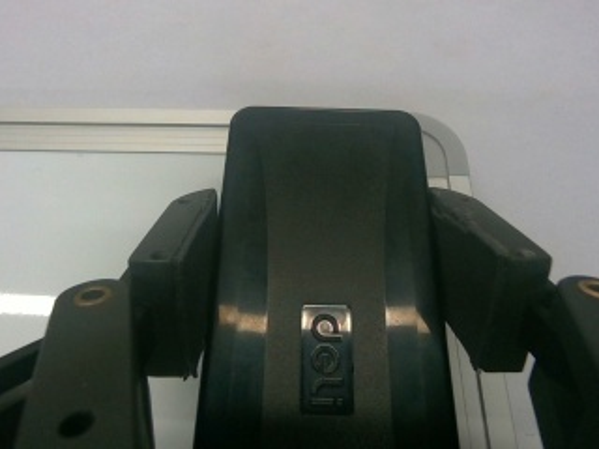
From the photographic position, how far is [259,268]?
0.08 metres

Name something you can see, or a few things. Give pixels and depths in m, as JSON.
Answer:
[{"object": "whiteboard", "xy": [36, 204], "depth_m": 0.129}, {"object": "black board eraser", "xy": [326, 232], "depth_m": 0.083}]

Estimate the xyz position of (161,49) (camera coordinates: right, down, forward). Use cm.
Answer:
(-5.8, -7.4, 17.0)

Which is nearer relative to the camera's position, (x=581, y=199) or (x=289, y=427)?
(x=289, y=427)

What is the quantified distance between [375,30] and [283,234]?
0.436 feet

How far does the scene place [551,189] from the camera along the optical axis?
145 mm

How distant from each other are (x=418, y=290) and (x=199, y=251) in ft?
0.14

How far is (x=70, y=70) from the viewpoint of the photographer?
16.4 cm

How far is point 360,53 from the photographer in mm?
171

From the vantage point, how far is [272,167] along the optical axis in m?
0.09

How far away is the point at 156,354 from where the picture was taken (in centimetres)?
7.1

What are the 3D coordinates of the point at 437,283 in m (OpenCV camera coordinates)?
(0.027, 0.012, 0.081)

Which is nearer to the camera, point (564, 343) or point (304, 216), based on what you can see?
point (564, 343)

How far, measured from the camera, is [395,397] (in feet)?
0.23

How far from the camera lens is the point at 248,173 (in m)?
0.09

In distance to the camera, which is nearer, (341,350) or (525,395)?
(341,350)

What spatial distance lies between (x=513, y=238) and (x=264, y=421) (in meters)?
0.05

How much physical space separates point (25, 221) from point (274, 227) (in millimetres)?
93
